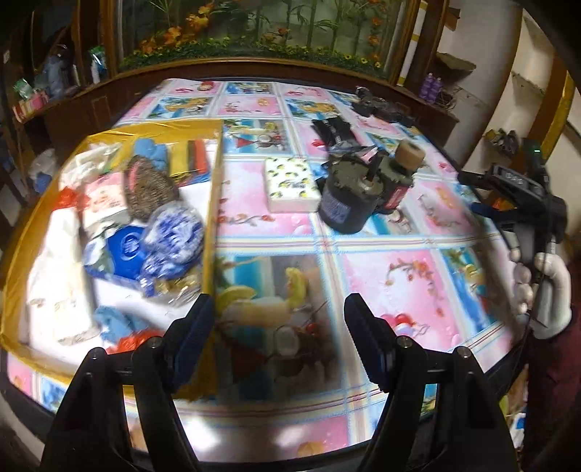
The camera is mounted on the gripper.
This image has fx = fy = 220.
Depth reading at the lemon-print napkin pack at (x=291, y=183)? Tell me briefly.

That's 22.9 centimetres.

Need depth of the blue-and-white patterned pouch at (x=174, y=232) from the camera. Tell me briefly.

It's roughly 15.7 centimetres from the lens.

For my depth test, please say which of the spot at pixel (x=325, y=412) and the tan roll at (x=408, y=153) is the farther object. Tell me briefly.

The more distant is the tan roll at (x=408, y=153).

What distance separates the gold-rimmed box at (x=214, y=189) from the camera? Tell me briefly.

About 20.2 centimetres from the camera.

What's the distance to the dark motor at (x=345, y=196) from the camera position? Tell me briefly.

Looks like 19.5 centimetres.

